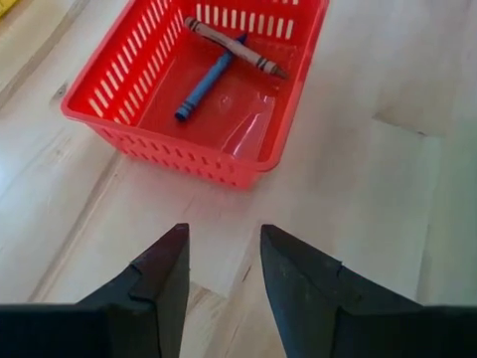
I'm trying to aim at the red basket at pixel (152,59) — tell me the sideways and up/down shift. No need to be exact.
Left by 4 centimetres, up by 6 centimetres.
How far would the fingers have to move in a straight line to touch the blue crayon? No need to be exact.
About 13 centimetres.
What forward distance along the approach axis separates the fingertips from the red basket? No need to be exact.
About 14 centimetres.
